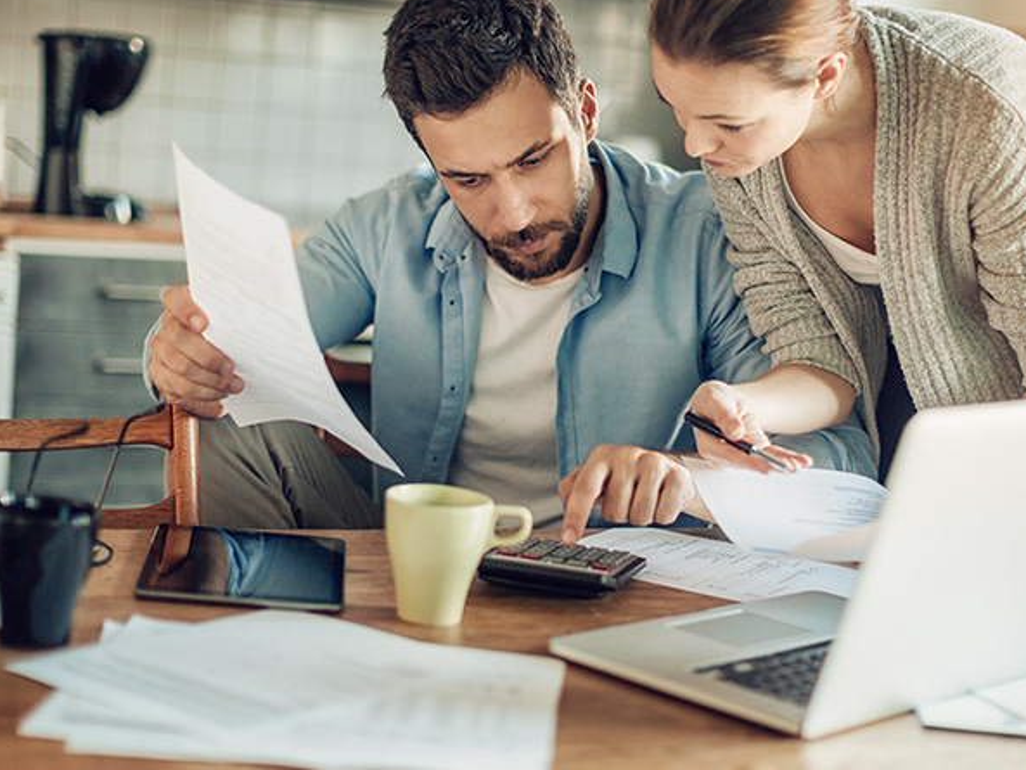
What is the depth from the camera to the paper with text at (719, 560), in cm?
111.4
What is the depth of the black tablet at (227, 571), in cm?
97.6
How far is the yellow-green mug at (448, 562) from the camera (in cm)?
89.0
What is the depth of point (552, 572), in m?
1.001
